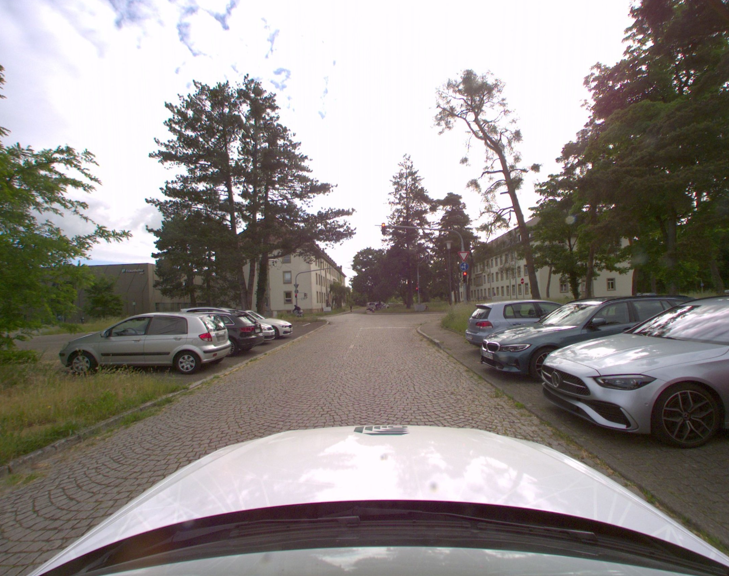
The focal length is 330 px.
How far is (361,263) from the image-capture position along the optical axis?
221 ft

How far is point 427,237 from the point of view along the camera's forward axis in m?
47.5

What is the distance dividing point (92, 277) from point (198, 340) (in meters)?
2.74

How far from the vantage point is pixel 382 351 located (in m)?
10.2

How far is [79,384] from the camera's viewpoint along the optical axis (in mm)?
6448

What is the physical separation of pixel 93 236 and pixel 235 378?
667 cm

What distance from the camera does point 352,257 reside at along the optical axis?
69.3 meters

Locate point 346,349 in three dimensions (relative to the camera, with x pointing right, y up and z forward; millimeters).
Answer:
(-579, -2047, 11035)

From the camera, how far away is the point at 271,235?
83.9ft

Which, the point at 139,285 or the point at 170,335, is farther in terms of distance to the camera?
the point at 139,285

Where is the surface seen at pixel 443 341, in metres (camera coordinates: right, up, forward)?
(2.80, -1.88, 11.39)

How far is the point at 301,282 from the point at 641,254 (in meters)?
46.7

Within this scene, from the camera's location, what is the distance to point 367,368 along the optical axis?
7596 millimetres

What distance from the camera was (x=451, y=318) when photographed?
1701 cm

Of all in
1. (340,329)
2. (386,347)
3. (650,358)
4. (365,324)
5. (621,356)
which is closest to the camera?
(650,358)

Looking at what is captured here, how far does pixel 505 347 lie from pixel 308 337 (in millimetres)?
12405

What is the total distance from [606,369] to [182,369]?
8454 mm

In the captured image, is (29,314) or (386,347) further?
(386,347)

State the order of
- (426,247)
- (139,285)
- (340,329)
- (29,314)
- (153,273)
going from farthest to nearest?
(139,285), (153,273), (426,247), (340,329), (29,314)

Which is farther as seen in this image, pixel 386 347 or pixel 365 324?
pixel 365 324

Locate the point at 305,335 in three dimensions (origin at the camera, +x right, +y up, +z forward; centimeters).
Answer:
(-322, -259, 1797)

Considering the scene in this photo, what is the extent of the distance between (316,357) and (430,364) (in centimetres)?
357

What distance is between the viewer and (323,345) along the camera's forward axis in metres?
12.3
